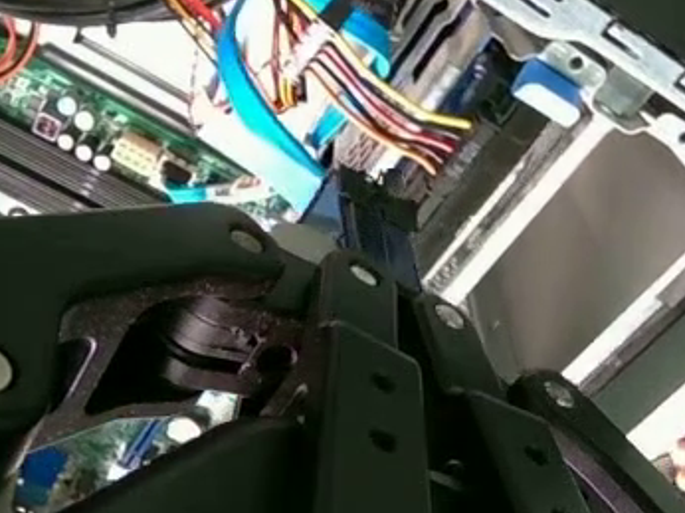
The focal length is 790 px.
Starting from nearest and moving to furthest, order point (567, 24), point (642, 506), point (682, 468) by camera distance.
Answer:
point (642, 506) < point (567, 24) < point (682, 468)

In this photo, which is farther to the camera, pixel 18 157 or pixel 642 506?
pixel 18 157

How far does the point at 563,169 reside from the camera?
0.695 ft

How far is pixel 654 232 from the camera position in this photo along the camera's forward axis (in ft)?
0.811

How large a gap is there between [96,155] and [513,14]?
0.754ft

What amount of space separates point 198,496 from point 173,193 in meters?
0.259

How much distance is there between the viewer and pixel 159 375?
10.7 cm

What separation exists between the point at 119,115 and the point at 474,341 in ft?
0.863

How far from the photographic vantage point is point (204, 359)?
4.36 inches

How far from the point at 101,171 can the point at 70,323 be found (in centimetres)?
28.4

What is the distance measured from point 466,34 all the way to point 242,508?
0.169m

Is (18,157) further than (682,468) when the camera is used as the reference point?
No

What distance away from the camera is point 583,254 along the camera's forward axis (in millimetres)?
297

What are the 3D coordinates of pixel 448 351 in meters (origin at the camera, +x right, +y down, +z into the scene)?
(0.016, 0.015, 0.121)

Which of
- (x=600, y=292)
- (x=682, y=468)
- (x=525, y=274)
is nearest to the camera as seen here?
(x=600, y=292)

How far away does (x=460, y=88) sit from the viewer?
208mm

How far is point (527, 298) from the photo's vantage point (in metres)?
0.320

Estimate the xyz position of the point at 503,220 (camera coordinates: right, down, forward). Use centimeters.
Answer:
(4.5, -1.0, 22.2)

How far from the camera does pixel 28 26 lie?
1.082 ft

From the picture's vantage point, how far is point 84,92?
34.3 cm

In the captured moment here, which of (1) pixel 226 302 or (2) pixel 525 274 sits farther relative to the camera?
(2) pixel 525 274

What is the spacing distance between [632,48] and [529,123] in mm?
33

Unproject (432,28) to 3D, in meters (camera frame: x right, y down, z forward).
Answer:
(0.028, -0.071, 0.247)
